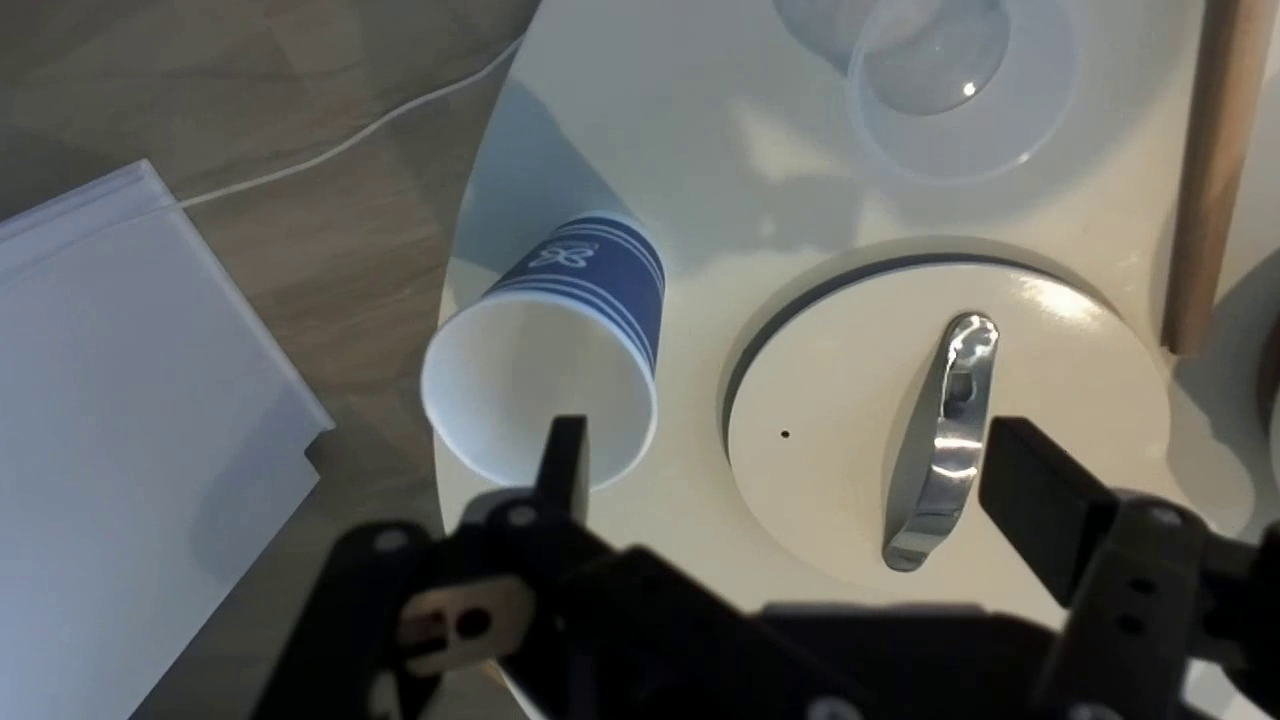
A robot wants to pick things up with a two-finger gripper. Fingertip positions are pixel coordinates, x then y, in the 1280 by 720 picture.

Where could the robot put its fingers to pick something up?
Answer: [[892, 460], [982, 473]]

